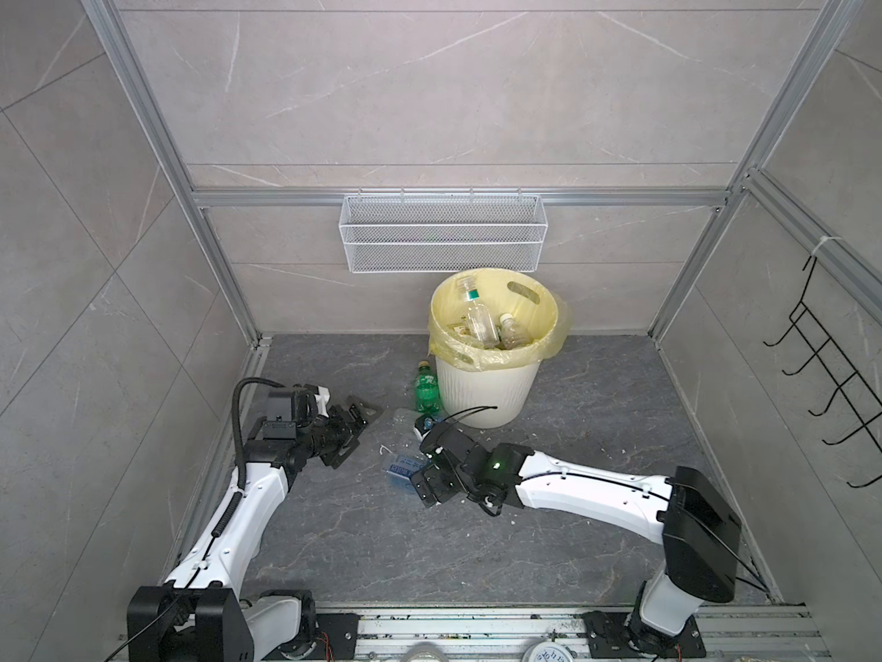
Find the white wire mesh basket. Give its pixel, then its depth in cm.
(367, 236), 90.8 cm
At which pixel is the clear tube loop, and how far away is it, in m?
(404, 658), 0.697 m
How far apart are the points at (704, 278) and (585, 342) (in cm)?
32.8
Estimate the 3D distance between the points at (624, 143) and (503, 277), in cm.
35.8
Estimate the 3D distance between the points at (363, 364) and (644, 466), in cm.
74.4
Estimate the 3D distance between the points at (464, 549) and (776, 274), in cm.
84.6
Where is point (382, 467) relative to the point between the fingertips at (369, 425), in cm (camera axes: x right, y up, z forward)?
1.3, -10.2, 8.6
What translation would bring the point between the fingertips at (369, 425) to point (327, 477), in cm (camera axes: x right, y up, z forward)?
-11.4, -13.0, 12.1
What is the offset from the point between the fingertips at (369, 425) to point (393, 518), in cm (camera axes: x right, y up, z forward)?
4.0, -20.4, 6.3
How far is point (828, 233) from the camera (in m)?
0.723
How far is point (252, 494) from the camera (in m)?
0.521
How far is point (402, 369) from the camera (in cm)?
114.9
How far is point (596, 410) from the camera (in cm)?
107.2
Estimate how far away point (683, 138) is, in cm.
86.3
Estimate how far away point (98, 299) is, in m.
0.705
